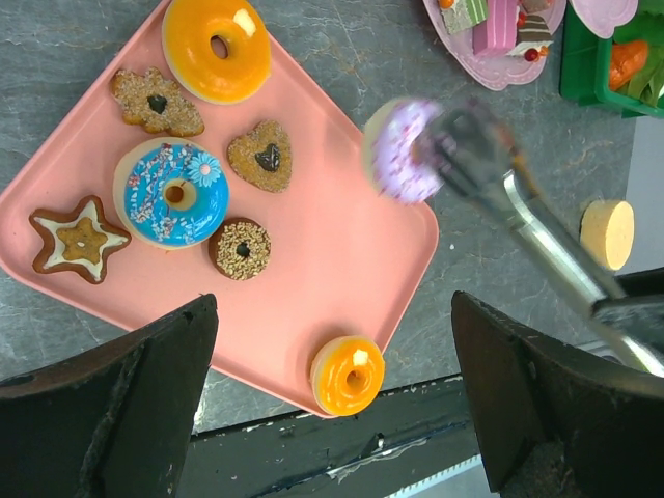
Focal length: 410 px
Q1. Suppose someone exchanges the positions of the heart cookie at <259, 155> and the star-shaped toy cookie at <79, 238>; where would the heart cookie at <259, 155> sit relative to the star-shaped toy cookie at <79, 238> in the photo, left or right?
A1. left

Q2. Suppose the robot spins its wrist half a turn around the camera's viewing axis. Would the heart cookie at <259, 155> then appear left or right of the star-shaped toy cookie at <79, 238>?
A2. left

